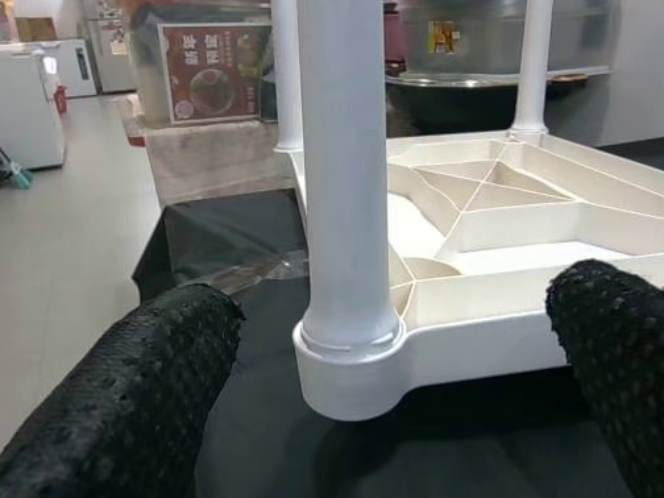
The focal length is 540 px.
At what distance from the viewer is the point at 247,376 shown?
326 millimetres

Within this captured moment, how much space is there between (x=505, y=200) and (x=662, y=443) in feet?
1.335

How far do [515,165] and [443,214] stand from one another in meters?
0.239

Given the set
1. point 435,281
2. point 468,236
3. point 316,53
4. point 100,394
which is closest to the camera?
point 100,394

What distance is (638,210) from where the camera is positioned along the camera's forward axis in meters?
0.419

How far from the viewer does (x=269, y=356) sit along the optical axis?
34.3cm

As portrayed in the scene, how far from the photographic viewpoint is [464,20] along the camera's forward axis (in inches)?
35.44

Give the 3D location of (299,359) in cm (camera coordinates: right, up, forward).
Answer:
(-1.5, -5.1, 25.5)

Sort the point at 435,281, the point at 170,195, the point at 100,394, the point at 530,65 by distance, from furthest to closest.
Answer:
the point at 170,195, the point at 530,65, the point at 435,281, the point at 100,394

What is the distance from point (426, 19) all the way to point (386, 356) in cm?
88.8

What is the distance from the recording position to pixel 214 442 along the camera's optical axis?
28.0 centimetres

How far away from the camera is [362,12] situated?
203 mm

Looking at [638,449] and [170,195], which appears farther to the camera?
[170,195]

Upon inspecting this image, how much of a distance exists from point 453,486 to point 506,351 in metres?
0.066

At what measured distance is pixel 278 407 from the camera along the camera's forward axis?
0.981 ft

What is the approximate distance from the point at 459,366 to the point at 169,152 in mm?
942

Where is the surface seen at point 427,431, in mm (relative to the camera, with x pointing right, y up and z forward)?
(49, -93, 275)

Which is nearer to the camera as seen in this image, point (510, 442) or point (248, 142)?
point (510, 442)

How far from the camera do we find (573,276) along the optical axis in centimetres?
9.8

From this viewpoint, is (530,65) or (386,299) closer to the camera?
(386,299)

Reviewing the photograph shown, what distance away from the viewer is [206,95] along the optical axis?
110.0cm

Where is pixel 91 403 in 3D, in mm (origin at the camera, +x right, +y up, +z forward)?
(-27, -18, 63)

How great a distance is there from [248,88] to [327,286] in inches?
37.90
